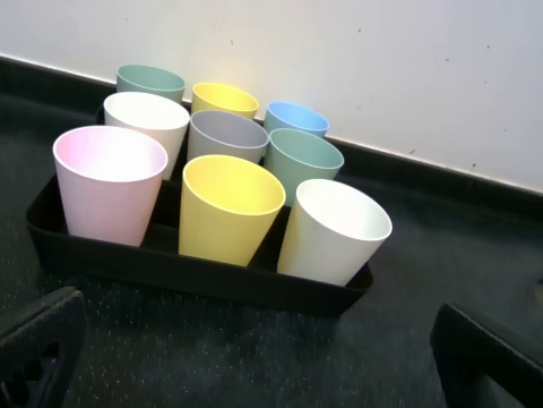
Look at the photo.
If some code reports x(the white cup located at (334,213)) > x(the pink cup located at (110,159)) for this photo, which way across the image, left or right, does its x-axis run?
A: right
B: left
Answer: A: right
Which would be the incorrect pick if the instruction was 'take the one on the left in this view', the pink cup located at (110,159) or the yellow cup located at (233,193)?
A: the pink cup
B: the yellow cup
Answer: B: the yellow cup
Scanning the photo from left to right, which object comes up first: the white cup located at (334,213) or the yellow cup located at (233,193)?
A: the white cup
B: the yellow cup
Answer: B: the yellow cup
